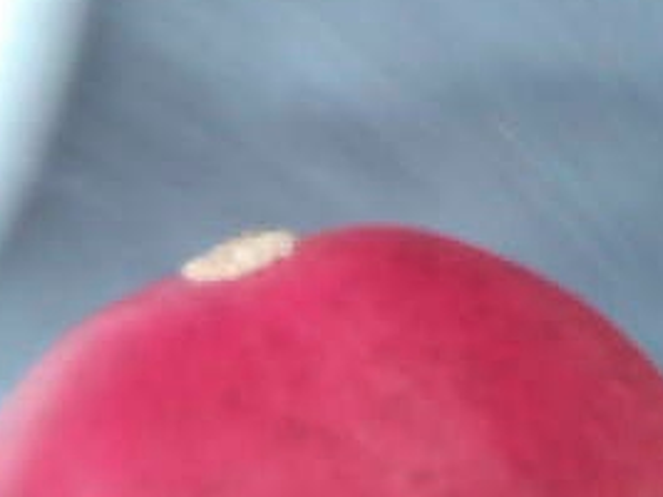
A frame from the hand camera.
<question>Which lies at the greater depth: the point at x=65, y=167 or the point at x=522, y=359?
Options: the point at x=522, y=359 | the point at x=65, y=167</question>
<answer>the point at x=65, y=167</answer>
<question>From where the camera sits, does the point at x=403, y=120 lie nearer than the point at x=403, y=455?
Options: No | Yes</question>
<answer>No</answer>
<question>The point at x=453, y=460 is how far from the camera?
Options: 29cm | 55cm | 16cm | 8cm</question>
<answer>8cm</answer>
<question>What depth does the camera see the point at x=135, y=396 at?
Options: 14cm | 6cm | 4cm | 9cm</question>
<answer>9cm</answer>
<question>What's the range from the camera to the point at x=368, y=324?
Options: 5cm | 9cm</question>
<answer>9cm</answer>
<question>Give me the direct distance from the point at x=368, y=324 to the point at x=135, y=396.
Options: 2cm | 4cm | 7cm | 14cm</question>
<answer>2cm</answer>
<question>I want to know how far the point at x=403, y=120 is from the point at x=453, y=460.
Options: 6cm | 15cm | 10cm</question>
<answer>10cm</answer>
